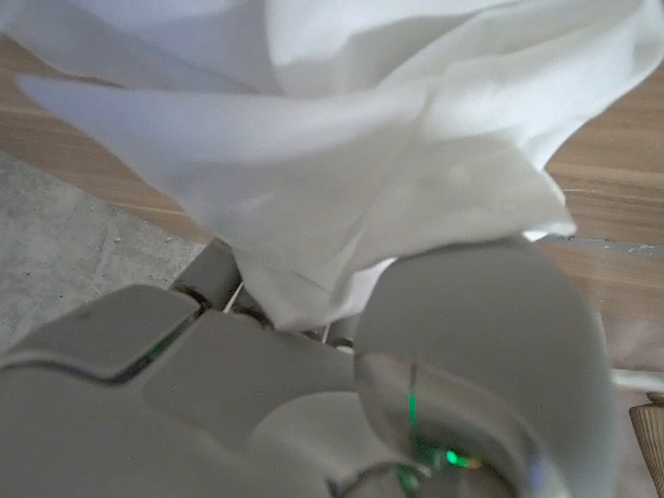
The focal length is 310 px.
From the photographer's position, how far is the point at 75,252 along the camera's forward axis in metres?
0.341

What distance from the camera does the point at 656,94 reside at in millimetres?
94

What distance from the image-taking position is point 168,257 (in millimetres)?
483

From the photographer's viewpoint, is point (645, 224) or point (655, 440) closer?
point (645, 224)

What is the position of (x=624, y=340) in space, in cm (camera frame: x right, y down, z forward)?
(40.0, 11.6, 41.2)

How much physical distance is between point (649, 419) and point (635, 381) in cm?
4.6

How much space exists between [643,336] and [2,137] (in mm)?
721

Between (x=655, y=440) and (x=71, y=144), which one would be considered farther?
(x=655, y=440)

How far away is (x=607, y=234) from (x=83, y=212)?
47.3 centimetres

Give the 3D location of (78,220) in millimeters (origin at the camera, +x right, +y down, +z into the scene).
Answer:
(-277, -28, 339)

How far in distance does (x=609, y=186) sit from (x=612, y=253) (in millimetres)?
109

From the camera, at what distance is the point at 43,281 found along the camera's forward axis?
31.4cm

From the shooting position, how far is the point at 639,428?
391 mm

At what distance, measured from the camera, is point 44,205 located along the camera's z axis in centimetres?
30.7

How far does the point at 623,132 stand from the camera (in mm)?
110

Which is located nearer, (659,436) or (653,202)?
(653,202)

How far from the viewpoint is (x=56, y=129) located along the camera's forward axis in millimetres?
205
